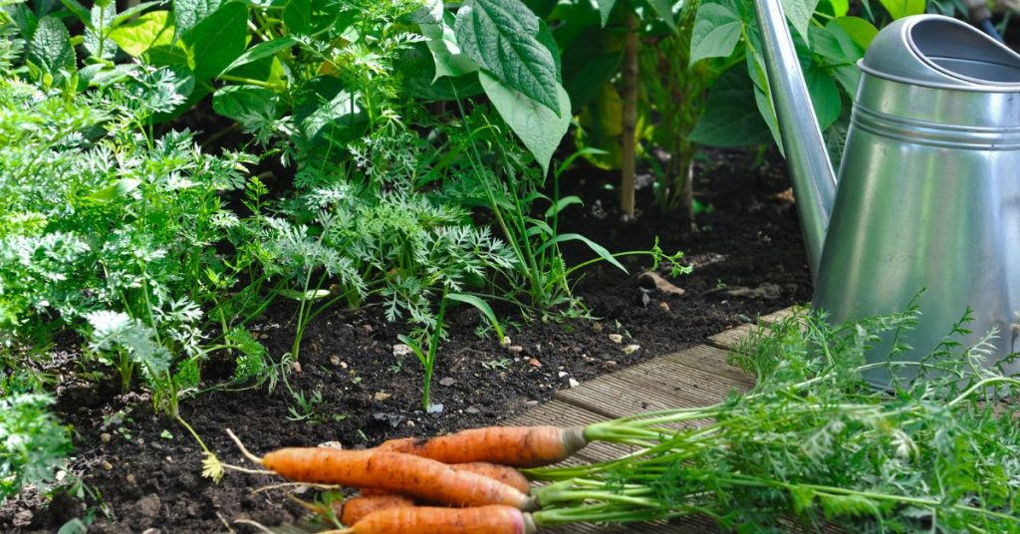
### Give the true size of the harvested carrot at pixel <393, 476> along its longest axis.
approximately 18 centimeters

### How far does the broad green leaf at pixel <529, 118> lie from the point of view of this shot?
approximately 126 centimeters

